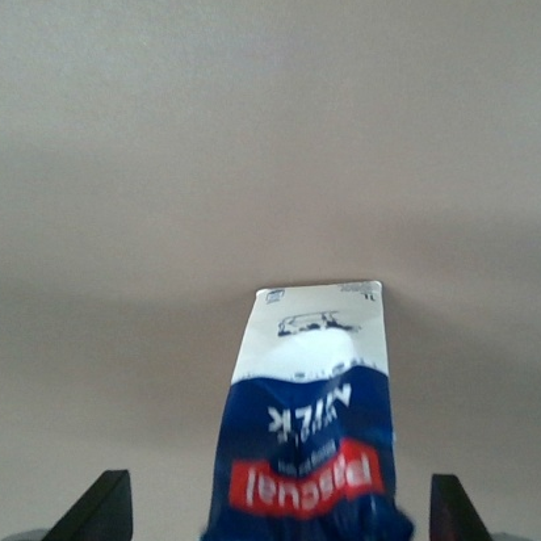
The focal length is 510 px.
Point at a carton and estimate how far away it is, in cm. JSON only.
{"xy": [310, 416], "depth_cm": 16.5}
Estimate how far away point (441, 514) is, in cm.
13.1
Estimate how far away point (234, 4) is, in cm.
25.7
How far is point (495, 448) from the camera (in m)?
0.33
